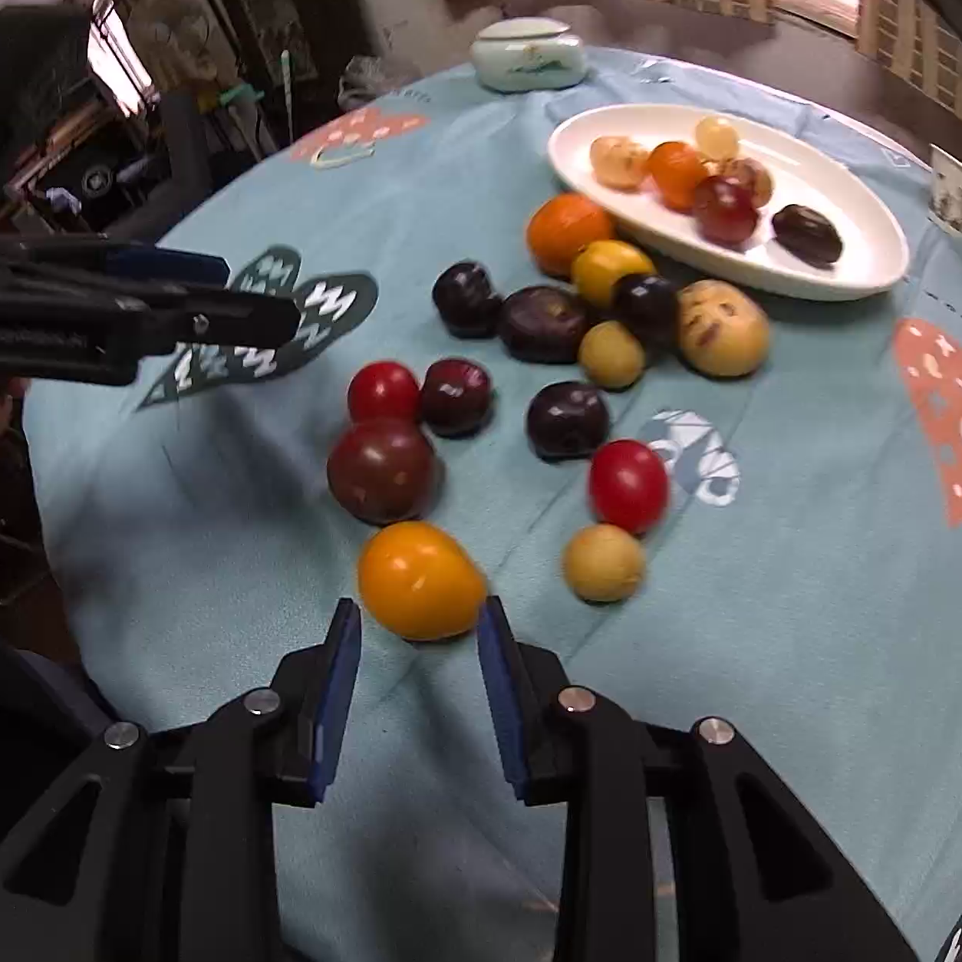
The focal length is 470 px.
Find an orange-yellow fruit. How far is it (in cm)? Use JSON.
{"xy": [420, 578], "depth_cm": 13.7}
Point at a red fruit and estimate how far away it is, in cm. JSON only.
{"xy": [628, 482], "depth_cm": 14.1}
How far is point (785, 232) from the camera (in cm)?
17.7
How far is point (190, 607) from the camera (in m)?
0.18
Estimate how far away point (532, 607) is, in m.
0.15
